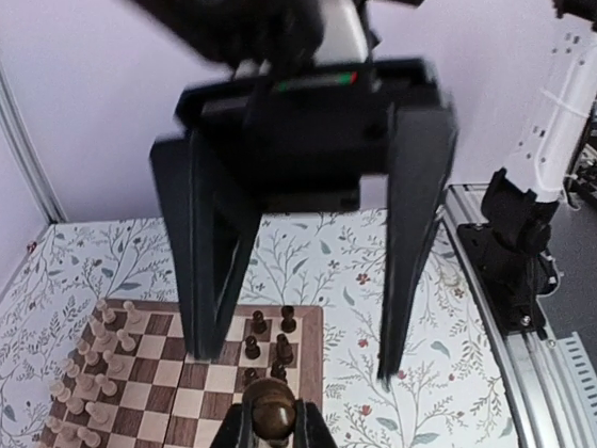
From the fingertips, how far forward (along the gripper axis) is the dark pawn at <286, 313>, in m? 0.231 m
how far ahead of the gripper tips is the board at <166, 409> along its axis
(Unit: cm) 14.9 cm
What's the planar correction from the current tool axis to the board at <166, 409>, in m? 0.103 m left; 0.204 m down
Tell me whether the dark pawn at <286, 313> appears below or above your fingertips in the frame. above
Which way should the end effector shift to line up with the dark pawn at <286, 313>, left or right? right
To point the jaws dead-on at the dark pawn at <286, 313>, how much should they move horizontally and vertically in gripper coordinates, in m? 0.013 m right; 0.142 m down
